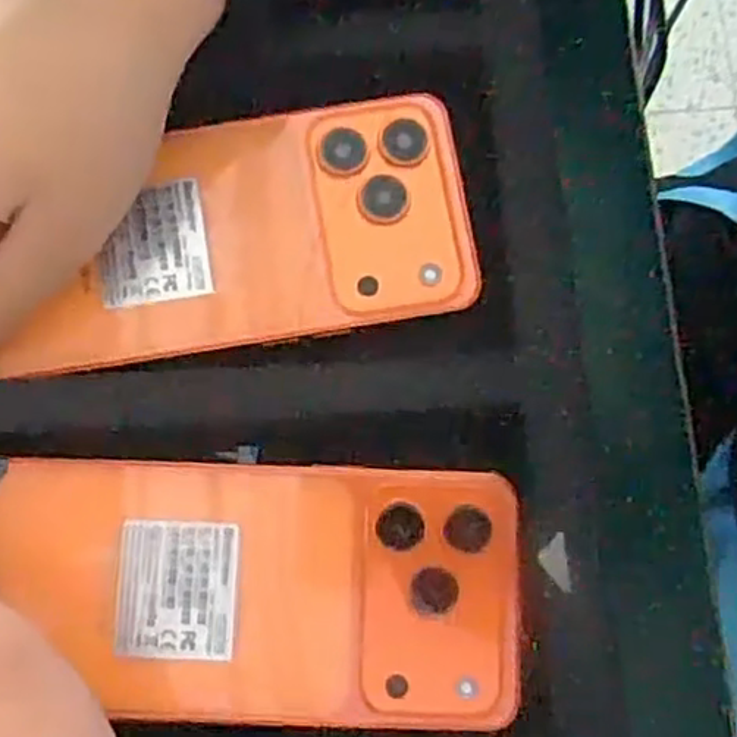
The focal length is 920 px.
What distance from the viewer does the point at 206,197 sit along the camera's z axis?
302 millimetres

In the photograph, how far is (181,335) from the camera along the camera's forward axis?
290mm

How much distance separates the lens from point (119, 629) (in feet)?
0.89

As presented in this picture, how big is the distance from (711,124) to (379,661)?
1025 millimetres

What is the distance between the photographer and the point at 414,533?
0.28m

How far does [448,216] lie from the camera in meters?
0.30

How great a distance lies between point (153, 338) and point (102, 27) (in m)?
0.09

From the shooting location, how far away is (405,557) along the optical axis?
0.918 feet

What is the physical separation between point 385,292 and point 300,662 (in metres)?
0.12

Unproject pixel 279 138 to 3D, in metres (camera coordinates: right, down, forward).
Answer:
(-0.030, -0.076, 0.304)

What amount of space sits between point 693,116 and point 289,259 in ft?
3.19

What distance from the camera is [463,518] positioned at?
11.11 inches

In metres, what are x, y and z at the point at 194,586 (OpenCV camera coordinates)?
(-0.052, 0.066, 0.276)

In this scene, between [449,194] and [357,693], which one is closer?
[357,693]

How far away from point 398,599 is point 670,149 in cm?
99.2

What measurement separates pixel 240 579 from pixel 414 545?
5.4cm

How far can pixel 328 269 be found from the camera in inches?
11.72

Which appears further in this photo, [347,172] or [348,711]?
[347,172]

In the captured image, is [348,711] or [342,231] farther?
[342,231]

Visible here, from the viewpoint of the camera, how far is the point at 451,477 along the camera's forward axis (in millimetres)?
285

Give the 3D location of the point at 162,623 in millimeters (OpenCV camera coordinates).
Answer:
(-61, 76, 272)
